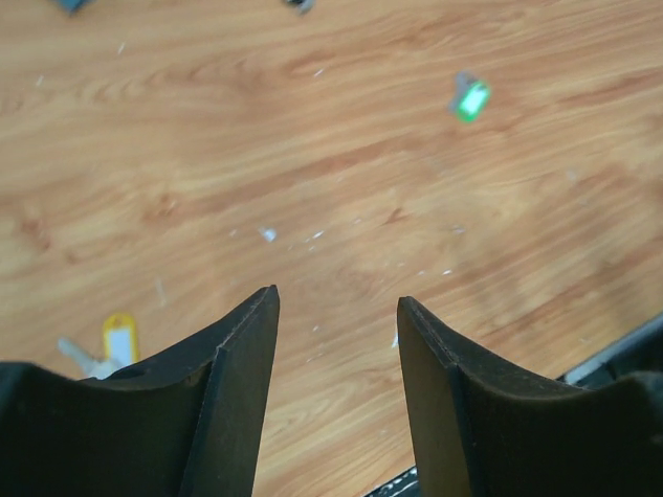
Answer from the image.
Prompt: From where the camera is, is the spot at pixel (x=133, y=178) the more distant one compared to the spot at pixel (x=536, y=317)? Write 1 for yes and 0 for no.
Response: 0

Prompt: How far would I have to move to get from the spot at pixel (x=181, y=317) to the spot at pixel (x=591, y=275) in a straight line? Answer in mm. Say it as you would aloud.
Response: four hundred five millimetres

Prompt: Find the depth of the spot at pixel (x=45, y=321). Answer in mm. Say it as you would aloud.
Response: two hundred eighty-eight millimetres

